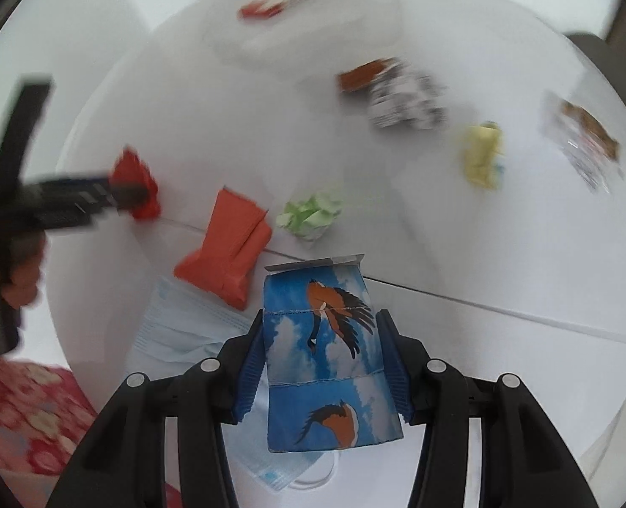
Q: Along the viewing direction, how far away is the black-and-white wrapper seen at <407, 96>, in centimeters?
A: 14.6 cm.
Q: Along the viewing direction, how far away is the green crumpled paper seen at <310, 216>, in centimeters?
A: 16.1 cm.
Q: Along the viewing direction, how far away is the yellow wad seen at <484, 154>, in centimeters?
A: 15.1 cm.
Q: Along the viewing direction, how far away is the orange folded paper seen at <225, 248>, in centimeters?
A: 16.0 cm.
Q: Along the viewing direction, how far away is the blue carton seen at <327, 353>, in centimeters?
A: 10.2 cm.
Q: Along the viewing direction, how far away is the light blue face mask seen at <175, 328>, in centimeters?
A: 18.0 cm.
